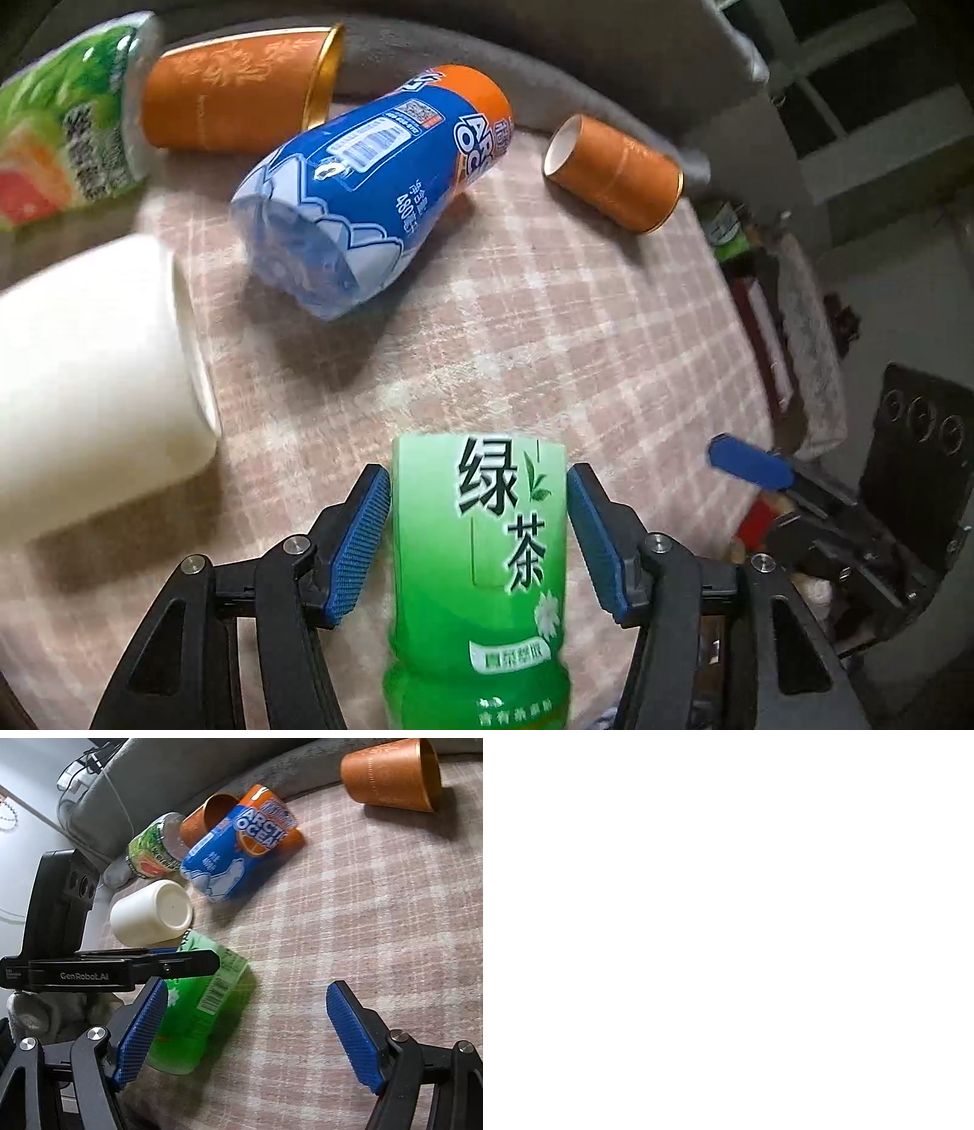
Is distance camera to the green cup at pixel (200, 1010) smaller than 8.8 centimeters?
no
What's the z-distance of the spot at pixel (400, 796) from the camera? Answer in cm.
roughly 15.1 centimeters
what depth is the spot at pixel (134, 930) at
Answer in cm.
roughly 28.4 centimeters
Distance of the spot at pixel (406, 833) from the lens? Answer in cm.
roughly 17.2 centimeters
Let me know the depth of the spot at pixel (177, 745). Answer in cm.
roughly 26.8 centimeters
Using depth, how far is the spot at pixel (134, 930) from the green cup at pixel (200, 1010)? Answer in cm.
roughly 15.2 centimeters
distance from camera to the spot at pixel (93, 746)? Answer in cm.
roughly 51.1 centimeters
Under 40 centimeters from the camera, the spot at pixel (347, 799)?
yes
